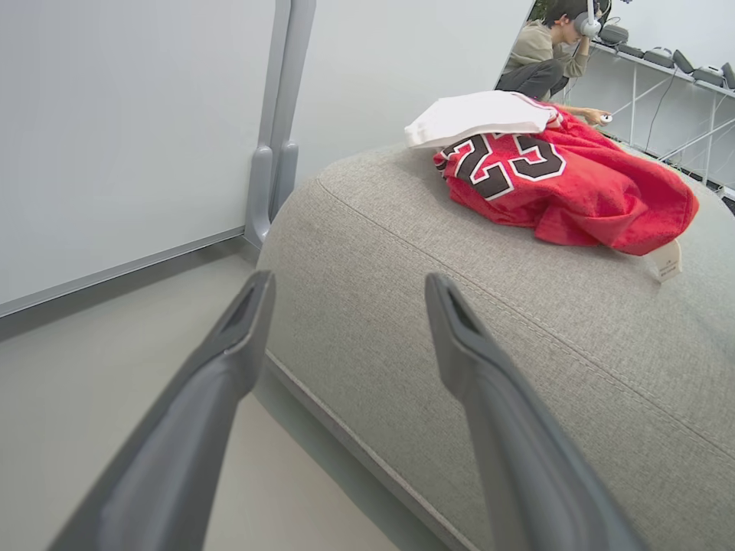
Prompt: whats closer to the camera the point at column 119, row 116 or the point at column 690, row 73
Response: Between the point at column 119, row 116 and the point at column 690, row 73, the one closer to the camera is the point at column 119, row 116.

Prompt: which one is more distant the point at column 629, row 435 or the point at column 34, row 441
Response: Between the point at column 629, row 435 and the point at column 34, row 441, the greater distance from the camera belongs to the point at column 34, row 441.

Prompt: Between the point at column 681, row 122 and the pale wall located at column 40, row 154, which is at greater depth?
Response: Out of the point at column 681, row 122 and the pale wall located at column 40, row 154, the one further from the camera is the point at column 681, row 122.

Prompt: Guess how far the point at column 34, row 150 is from the lens. (Unit: cm)
Response: The image puts the point at column 34, row 150 at a depth of 35.5 cm.

Prompt: Is it more than 140 cm from the camera to the point at column 144, row 289?
Response: No.

Prompt: Could you work out the distance between the point at column 690, row 73 and the pale wall located at column 40, row 154, in cm?
Response: Taking depth into account, the point at column 690, row 73 and the pale wall located at column 40, row 154 are 388.1 cm apart.

